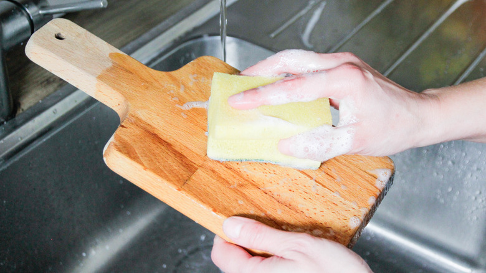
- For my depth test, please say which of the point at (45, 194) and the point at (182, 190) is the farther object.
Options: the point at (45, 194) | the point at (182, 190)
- the point at (45, 194)
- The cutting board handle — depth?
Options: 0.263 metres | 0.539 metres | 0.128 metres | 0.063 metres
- 0.539 metres
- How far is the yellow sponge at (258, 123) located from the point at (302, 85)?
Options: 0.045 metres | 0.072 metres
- 0.045 metres
